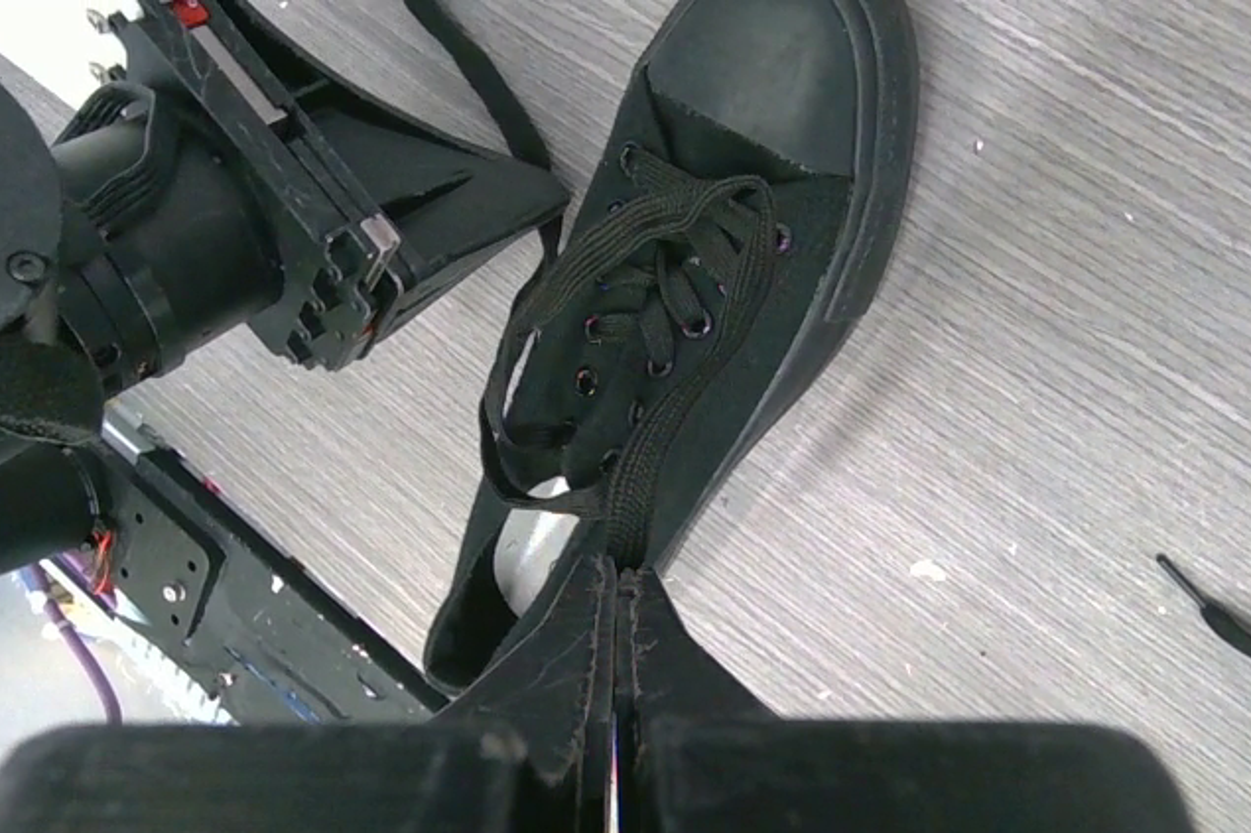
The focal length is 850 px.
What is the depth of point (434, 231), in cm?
24.3
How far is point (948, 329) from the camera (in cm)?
25.8
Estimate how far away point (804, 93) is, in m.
0.215
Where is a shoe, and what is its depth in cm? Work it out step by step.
Position in the image: (684, 320)
Edge pixels: (538, 275), (790, 405)
Apparent size = sqrt((790 - 538)**2 + (405 - 275)**2) = 284 px
Actual size ~ 8.6 cm
Depth = focal length * actual size / apparent size = 850 * 8.6 / 284 = 25.7 cm
